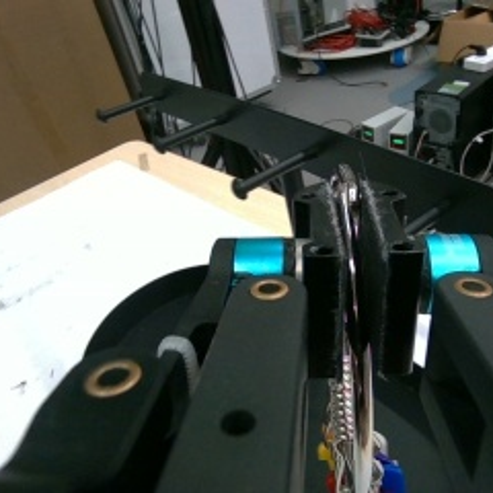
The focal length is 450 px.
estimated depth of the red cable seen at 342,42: 266 cm.
